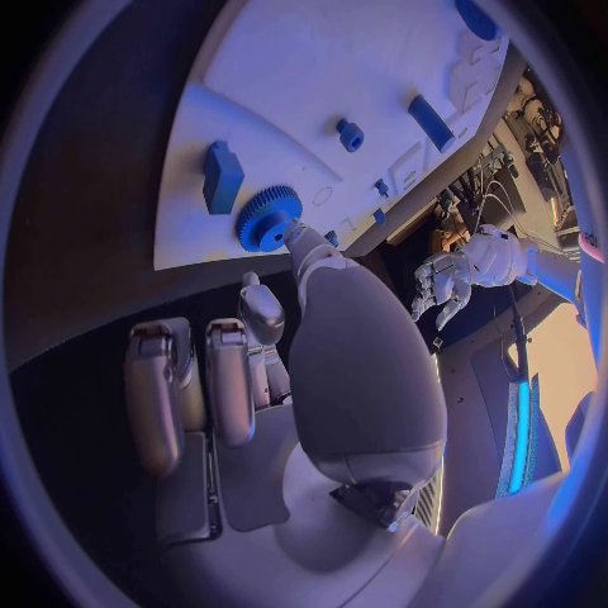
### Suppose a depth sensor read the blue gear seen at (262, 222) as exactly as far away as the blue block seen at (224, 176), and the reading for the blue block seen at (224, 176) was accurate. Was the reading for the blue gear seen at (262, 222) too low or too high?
Too low

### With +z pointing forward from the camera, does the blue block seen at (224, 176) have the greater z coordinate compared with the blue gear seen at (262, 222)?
No

